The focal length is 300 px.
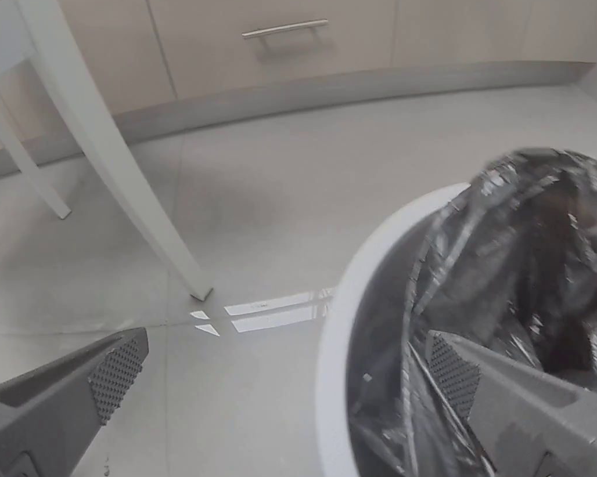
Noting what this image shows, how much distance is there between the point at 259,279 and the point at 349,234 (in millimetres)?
154

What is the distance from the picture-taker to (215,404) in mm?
335

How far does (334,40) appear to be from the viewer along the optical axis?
1.628ft

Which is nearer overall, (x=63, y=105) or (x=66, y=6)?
(x=63, y=105)

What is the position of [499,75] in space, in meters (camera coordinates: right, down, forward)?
(0.580, -0.435, 0.681)

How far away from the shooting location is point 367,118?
0.645m

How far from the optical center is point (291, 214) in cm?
49.4

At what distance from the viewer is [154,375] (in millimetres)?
353

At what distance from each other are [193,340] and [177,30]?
502 millimetres

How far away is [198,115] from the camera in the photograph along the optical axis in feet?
2.066

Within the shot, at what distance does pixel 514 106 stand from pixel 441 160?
1.228ft

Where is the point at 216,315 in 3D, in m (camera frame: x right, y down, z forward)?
(-0.110, 0.106, 0.401)

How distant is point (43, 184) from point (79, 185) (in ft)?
0.434

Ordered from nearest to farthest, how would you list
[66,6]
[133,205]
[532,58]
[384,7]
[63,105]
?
1. [63,105]
2. [133,205]
3. [66,6]
4. [384,7]
5. [532,58]

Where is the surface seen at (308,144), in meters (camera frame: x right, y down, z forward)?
(0.021, -0.193, 0.599)

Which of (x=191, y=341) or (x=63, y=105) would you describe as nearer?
(x=63, y=105)

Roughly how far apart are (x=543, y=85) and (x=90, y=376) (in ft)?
3.934

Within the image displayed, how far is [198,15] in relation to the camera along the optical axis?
1.340ft

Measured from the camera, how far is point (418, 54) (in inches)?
21.51

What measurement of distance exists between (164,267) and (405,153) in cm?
48.8

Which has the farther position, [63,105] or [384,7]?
[384,7]

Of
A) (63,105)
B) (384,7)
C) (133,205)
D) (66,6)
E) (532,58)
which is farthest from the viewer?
(532,58)

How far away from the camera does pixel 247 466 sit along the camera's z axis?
0.963ft
